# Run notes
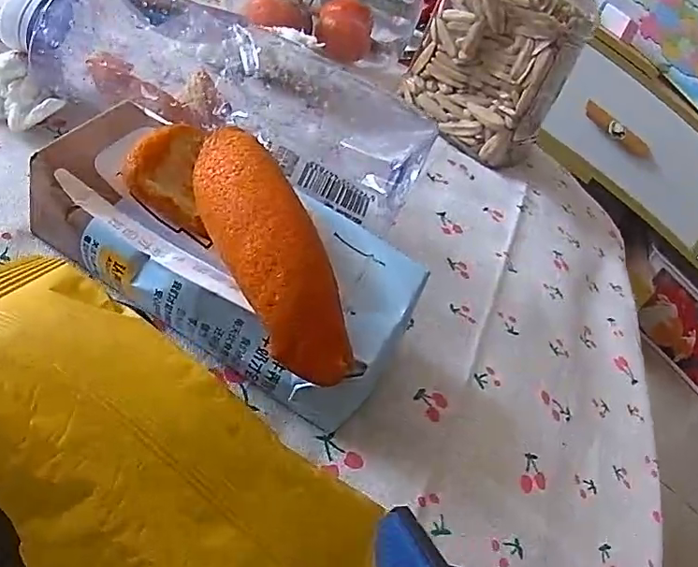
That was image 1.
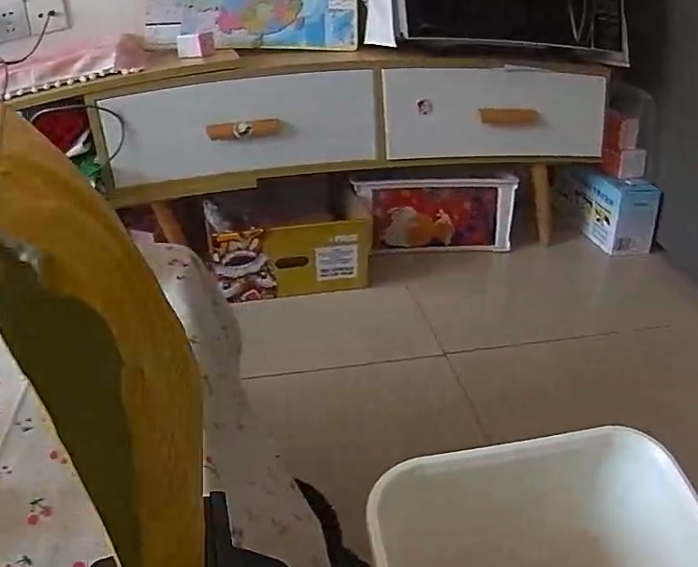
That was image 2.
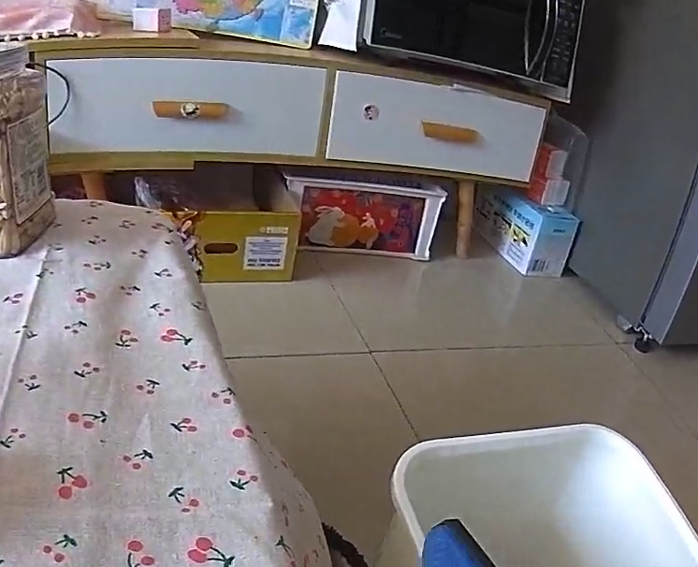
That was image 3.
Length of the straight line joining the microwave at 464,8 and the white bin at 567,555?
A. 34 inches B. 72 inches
A
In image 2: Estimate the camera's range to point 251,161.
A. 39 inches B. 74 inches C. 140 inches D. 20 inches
A
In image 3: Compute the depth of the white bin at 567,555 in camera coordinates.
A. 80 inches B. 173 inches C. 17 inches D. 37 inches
C
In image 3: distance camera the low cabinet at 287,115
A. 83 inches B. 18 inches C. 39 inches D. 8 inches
C
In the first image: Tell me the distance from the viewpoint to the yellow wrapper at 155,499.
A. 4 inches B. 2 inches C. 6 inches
A
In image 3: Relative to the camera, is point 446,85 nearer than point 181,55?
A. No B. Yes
A
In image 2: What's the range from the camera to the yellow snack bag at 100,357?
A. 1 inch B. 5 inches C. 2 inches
C
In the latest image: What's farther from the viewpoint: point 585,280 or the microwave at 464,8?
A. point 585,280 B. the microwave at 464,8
A
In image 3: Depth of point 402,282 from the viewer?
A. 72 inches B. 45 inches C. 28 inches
B
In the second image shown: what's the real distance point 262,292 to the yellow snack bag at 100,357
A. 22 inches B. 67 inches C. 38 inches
C
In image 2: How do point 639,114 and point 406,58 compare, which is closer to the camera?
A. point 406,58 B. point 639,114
A
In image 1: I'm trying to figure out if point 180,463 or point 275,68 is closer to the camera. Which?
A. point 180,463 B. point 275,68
A
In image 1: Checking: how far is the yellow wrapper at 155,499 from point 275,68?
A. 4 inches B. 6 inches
B
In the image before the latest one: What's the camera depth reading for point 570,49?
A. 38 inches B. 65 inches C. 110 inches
A
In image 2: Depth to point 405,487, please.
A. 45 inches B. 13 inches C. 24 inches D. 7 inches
B
